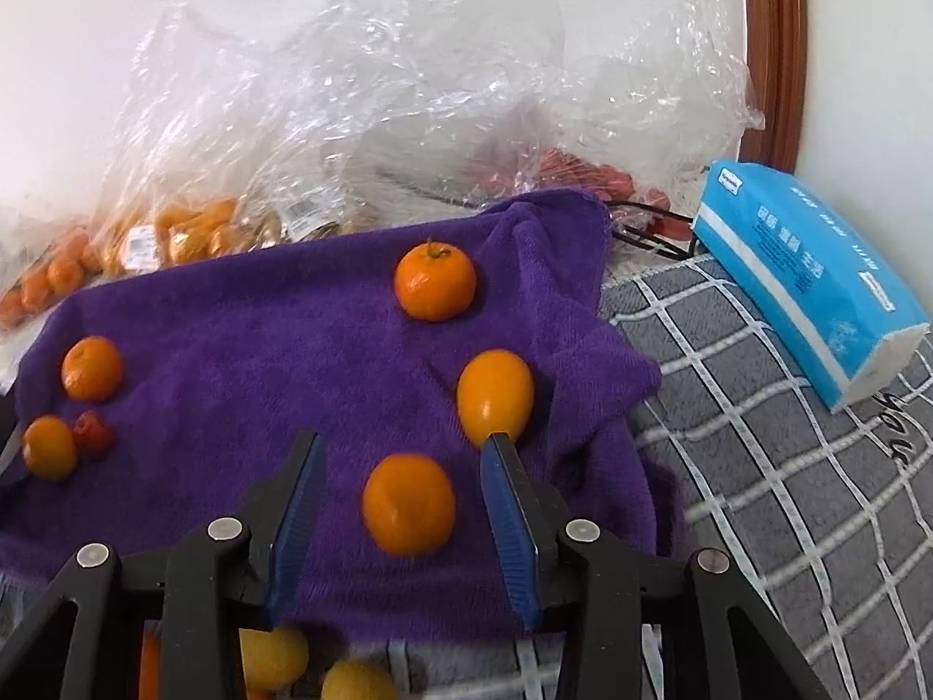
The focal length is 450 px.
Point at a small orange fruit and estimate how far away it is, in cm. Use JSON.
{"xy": [436, 281], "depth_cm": 22.8}
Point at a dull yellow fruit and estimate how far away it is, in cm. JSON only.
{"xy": [358, 695], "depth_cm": 10.1}
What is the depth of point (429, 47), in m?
0.203
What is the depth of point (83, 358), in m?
0.220
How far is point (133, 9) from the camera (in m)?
0.291
